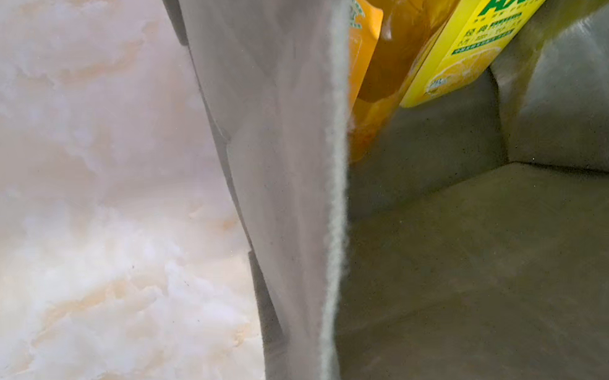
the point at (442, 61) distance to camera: 258mm
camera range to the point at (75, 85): 324mm
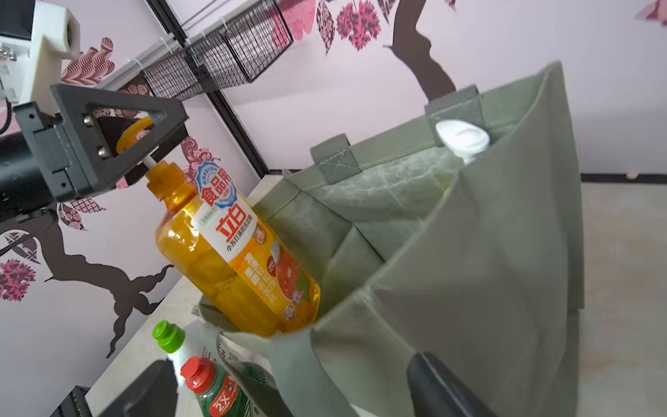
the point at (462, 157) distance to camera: 231mm
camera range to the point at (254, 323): 267mm
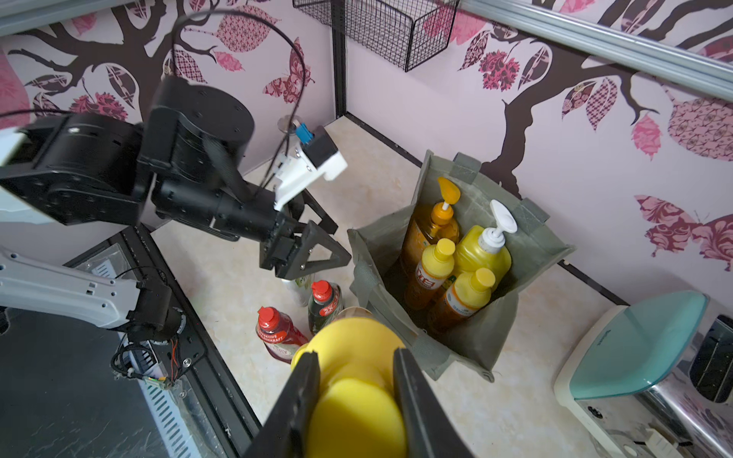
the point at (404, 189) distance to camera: 772mm
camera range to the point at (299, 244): 280mm
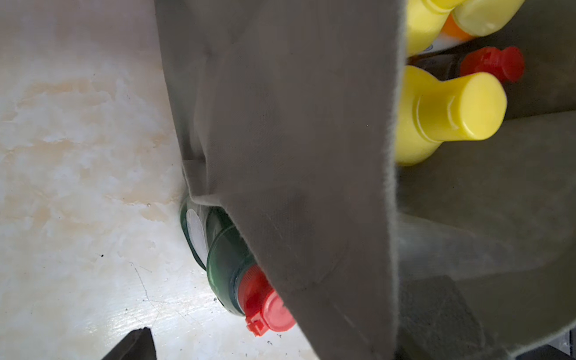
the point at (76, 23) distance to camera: 258mm
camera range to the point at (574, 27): 196mm
